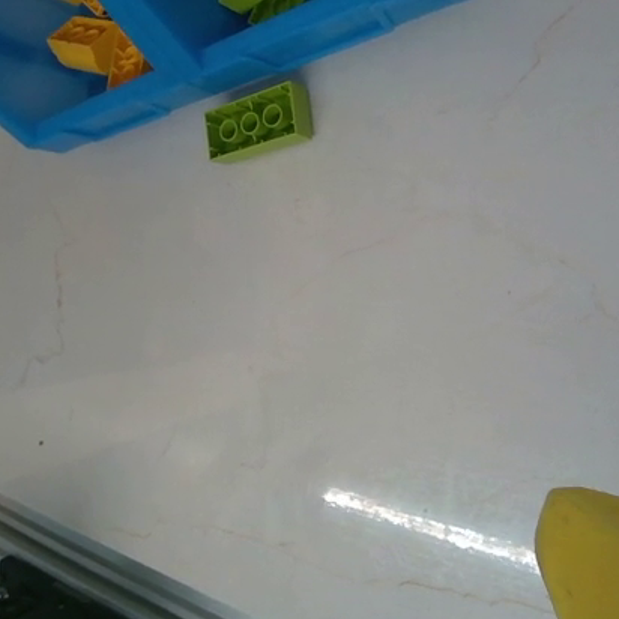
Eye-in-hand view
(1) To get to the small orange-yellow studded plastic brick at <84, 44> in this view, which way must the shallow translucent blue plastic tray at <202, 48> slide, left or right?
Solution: left
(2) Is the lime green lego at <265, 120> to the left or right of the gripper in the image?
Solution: right
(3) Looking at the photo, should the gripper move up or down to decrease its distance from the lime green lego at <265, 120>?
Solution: up
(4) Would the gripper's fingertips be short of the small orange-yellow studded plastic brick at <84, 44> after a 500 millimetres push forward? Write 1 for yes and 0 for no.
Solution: 0
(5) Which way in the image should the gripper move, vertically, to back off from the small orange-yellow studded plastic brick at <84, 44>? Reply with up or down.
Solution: down
